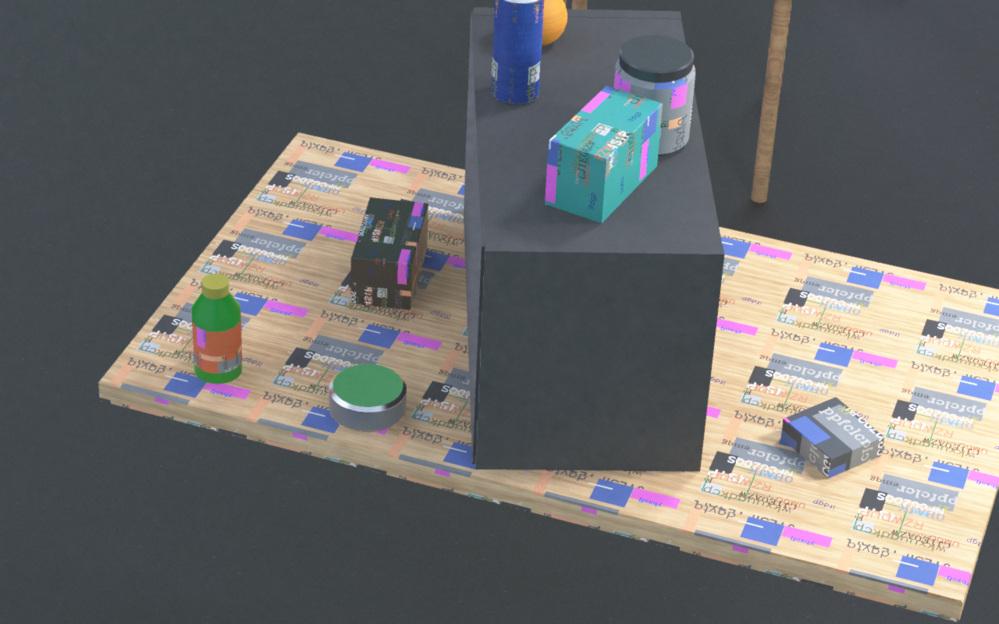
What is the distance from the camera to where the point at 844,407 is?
9.002 ft

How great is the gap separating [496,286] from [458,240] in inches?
19.54

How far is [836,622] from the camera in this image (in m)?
3.554

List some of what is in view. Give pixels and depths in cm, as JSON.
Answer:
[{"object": "box", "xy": [389, 253], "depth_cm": 288.2}, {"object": "can", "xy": [367, 398], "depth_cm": 271.3}]

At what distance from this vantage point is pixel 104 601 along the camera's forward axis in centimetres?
352.8

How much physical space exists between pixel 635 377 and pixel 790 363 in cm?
30.7

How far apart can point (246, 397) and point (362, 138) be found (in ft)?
5.999

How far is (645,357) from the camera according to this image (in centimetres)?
259.5

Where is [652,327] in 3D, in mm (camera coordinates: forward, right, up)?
(2573, 157, -16)

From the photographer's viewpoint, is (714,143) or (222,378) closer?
(222,378)

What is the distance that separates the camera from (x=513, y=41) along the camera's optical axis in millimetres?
2687

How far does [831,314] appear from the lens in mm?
2932

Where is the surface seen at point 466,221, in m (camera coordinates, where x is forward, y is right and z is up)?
(2.968, -0.039, 0.108)

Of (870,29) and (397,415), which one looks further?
(870,29)

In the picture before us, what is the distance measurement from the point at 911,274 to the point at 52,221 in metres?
1.805

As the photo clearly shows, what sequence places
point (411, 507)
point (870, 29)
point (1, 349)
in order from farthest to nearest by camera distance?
point (870, 29), point (1, 349), point (411, 507)

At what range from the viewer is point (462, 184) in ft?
10.258

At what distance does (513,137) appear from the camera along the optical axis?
8.809ft
